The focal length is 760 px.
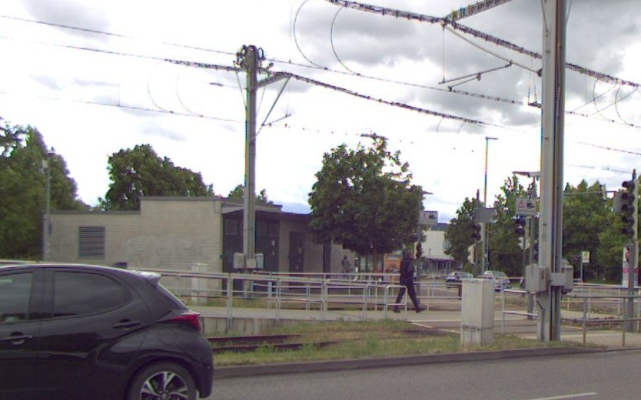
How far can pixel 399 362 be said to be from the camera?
10949 millimetres

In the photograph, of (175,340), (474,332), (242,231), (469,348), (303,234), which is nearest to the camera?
(175,340)

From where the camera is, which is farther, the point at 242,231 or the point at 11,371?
the point at 242,231

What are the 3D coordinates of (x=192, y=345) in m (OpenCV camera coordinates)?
(-1.17, 1.29, 7.06)

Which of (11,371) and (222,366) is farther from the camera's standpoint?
(222,366)

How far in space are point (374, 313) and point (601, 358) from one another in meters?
8.13

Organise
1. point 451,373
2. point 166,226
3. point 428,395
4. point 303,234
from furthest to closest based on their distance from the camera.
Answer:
point 303,234 > point 166,226 > point 451,373 > point 428,395

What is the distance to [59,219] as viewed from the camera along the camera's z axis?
34.0 meters

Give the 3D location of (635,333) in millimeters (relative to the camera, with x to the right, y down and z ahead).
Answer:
(6810, 2761, 15616)

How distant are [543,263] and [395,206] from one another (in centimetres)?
2002

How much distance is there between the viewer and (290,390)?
8.69 meters

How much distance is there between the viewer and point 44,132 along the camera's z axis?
48722 millimetres

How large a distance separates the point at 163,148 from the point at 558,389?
50.6m

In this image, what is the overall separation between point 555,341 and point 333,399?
6535mm

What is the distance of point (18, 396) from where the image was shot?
643 centimetres

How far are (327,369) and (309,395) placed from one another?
1.89 metres

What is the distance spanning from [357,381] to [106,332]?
364 cm

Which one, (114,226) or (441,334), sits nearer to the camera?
(441,334)

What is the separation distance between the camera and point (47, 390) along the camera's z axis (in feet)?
21.8

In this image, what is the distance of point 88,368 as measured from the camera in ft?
22.3

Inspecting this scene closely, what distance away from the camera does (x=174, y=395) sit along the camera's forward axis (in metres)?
6.95

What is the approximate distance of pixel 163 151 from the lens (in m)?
56.9

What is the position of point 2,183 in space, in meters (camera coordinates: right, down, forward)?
(-11.72, -0.53, 29.84)
